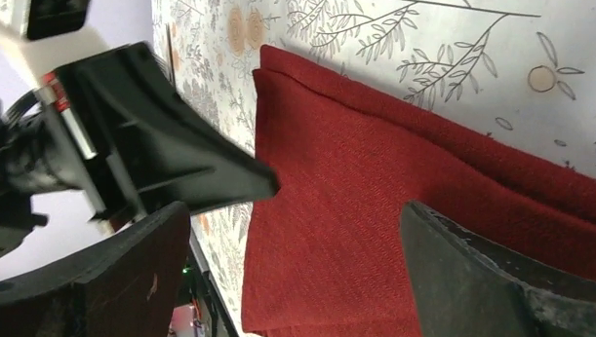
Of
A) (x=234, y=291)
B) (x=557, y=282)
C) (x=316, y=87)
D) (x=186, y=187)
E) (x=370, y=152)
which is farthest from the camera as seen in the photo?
(x=234, y=291)

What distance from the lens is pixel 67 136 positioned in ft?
0.74

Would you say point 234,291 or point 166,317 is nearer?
point 166,317

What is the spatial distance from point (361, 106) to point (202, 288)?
484mm

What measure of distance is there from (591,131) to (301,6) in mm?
172

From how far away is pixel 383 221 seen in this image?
0.642 ft

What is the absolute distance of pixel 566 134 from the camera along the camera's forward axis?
0.400ft

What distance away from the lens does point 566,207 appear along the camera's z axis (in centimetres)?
12.3

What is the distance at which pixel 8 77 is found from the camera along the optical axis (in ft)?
2.15

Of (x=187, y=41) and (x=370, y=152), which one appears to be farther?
(x=187, y=41)

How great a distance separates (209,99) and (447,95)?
327 mm

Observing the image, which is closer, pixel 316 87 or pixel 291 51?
pixel 316 87

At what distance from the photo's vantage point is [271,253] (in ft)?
1.04

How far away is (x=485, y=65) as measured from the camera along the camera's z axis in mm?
142

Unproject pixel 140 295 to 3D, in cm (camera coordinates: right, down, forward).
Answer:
(-3.8, 3.1, 10.4)

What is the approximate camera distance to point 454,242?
0.331ft

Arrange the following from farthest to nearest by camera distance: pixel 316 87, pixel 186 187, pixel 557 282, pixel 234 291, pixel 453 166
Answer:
pixel 234 291 > pixel 186 187 > pixel 316 87 > pixel 453 166 > pixel 557 282

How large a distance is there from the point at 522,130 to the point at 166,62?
1.841ft

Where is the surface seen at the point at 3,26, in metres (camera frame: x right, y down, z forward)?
(-0.155, -0.075, 0.217)

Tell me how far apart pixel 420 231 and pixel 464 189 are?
35 mm

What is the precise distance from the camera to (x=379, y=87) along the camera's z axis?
19.3cm

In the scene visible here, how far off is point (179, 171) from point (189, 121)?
30 millimetres

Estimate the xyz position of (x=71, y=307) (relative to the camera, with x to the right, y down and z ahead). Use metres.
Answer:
(-0.039, 0.024, 0.073)
